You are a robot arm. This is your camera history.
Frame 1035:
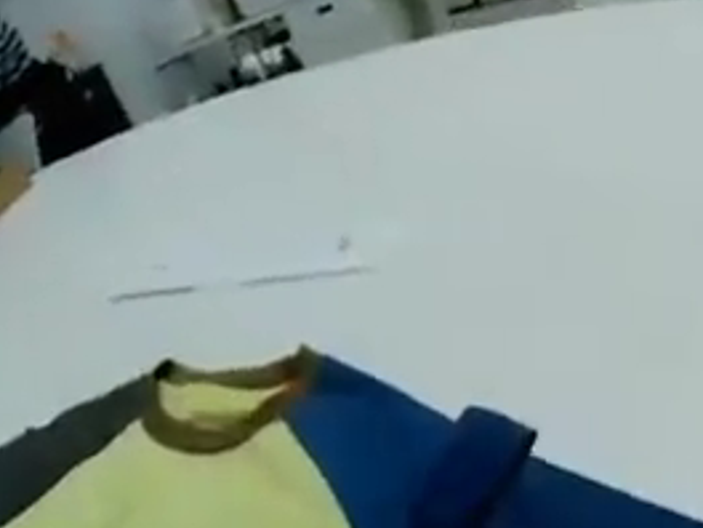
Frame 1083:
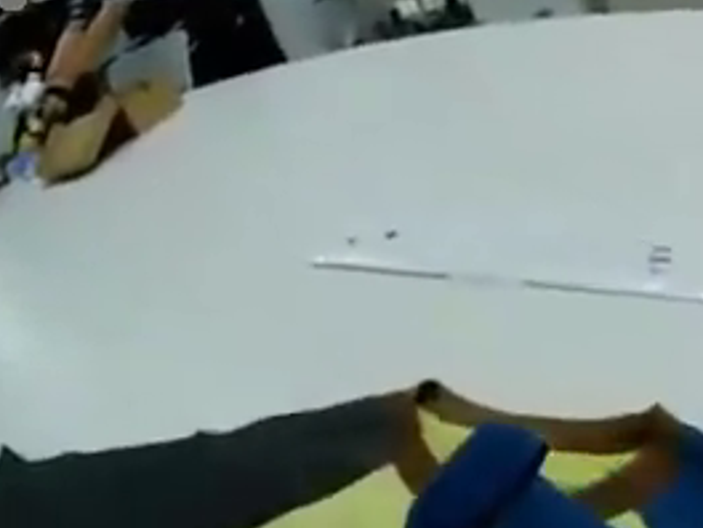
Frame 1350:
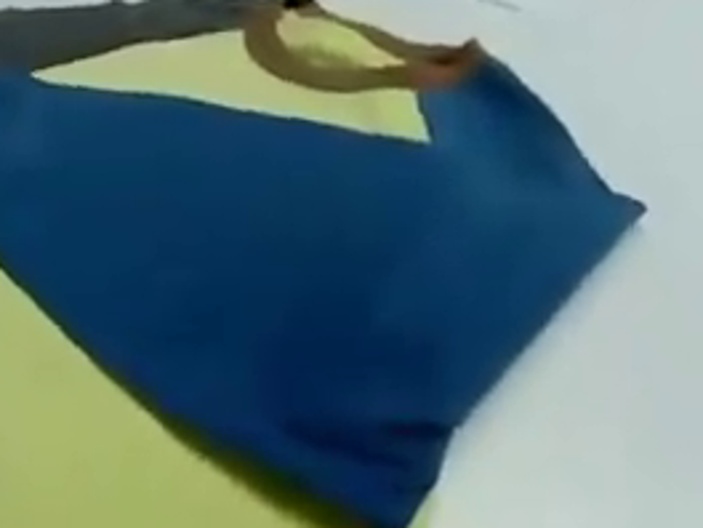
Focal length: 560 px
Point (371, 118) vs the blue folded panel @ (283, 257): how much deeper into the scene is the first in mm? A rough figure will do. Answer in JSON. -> {"value_mm": 38}
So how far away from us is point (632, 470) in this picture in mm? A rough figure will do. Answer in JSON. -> {"value_mm": 121}
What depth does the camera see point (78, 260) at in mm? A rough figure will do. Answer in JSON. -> {"value_mm": 170}
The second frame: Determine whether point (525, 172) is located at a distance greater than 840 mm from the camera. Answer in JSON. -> {"value": false}
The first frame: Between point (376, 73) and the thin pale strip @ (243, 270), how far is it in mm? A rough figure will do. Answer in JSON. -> {"value_mm": 472}
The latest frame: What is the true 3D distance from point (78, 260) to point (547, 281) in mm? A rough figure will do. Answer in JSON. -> {"value_mm": 147}
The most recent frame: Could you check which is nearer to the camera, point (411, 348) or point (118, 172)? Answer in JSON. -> {"value": "point (411, 348)"}
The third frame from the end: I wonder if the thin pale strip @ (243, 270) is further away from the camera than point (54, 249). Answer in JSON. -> {"value": false}
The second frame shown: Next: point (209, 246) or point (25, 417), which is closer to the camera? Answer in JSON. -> {"value": "point (25, 417)"}
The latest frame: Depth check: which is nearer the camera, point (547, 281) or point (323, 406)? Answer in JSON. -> {"value": "point (323, 406)"}
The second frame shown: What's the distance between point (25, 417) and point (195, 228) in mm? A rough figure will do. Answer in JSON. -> {"value_mm": 271}
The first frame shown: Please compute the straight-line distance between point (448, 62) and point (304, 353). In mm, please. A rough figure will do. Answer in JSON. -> {"value_mm": 547}
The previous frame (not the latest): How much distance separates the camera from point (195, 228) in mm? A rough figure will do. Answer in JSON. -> {"value_mm": 601}
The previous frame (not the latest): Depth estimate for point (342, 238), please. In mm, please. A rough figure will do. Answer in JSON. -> {"value_mm": 459}
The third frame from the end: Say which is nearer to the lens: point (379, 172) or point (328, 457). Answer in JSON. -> {"value": "point (328, 457)"}
